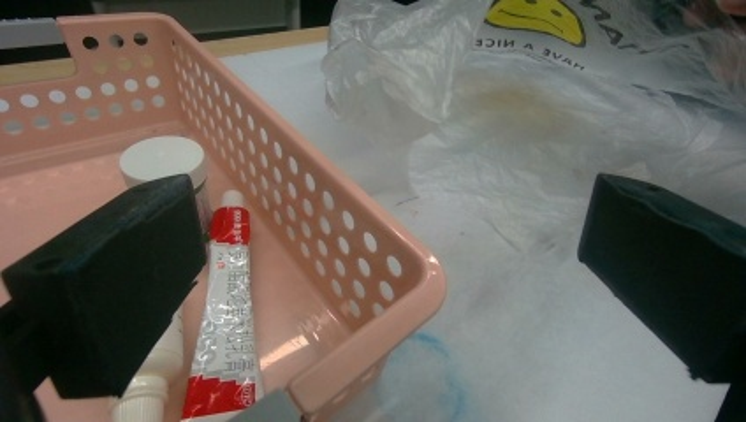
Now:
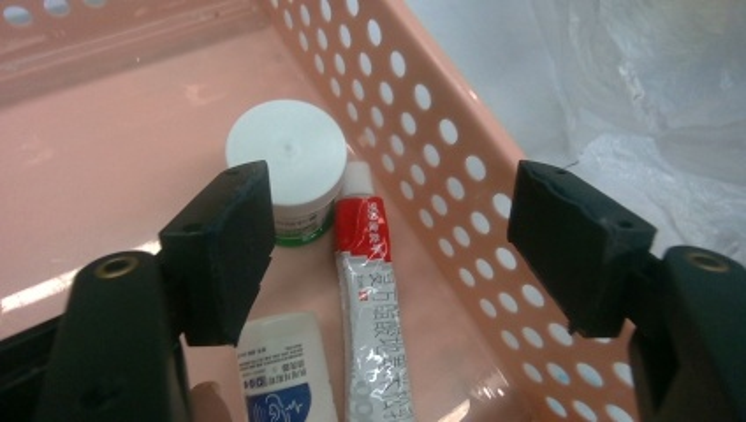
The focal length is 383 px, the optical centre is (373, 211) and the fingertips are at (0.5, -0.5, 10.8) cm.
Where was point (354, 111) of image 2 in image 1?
[233, 163]
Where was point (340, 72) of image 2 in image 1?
[231, 149]
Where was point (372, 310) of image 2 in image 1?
[226, 274]
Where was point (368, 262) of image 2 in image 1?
[229, 246]
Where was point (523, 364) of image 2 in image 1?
[347, 304]
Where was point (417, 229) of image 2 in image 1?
[271, 226]
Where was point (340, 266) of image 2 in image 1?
[208, 249]
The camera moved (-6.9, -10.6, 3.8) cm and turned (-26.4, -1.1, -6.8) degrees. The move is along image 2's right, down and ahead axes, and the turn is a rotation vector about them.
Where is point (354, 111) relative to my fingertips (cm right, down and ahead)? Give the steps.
Match in image 1: (233, 163)
Lens distortion: small
Corrected for the turn = (233, 163) rotated by (26.4, 1.1, 6.8) degrees = (234, -62)
Shift in y = -62 − 111 = -173 px
Pixels from centre = -62 − 211 = -273 px
Depth = (focal length × move down − pixels from centre × move ahead) / shift = (383 × (-10.6) − (-273) × 3.8) / (-173) = (-4059.8 − (-1037.4)) / (-173) = -3022.4 / (-173) = 17.5 cm
Right of the camera = (x − centre x) × depth / focal length = (354 − 373) × 17.5 / 383 = -0.9 cm
Down from the camera = (y − centre y) × depth / focal length = (111 − 211) × 17.5 / 383 = -4.6 cm
From the fingertips = (right, down, depth) − fingertips = (-0.9, -4.6, 17.5) − (0.5, -0.5, 10.8) = (-1.4, -4.1, 6.7) cm
Between the fingers? no
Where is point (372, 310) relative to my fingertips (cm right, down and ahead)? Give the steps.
Match in image 1: (226, 274)
Lens distortion: small
Corrected for the turn = (226, 274) rotated by (26.4, 1.1, 6.8) degrees = (233, 75)
Shift in y = 75 − 310 = -235 px
Pixels from centre = 75 − 211 = -136 px
Depth = (focal length × move down − pixels from centre × move ahead) / shift = (383 × (-10.6) − (-136) × 3.8) / (-235) = (-4059.8 − (-516.8)) / (-235) = -3543 / (-235) = 15.1 cm
Right of the camera = (x − centre x) × depth / focal length = (372 − 373) × 15.1 / 383 = 0.0 cm
Down from the camera = (y − centre y) × depth / focal length = (310 − 211) × 15.1 / 383 = 3.9 cm
From the fingertips = (right, down, depth) − fingertips = (0.0, 3.9, 15.1) − (0.5, -0.5, 10.8) = (-0.5, 4.4, 4.3) cm
Between the fingers? no
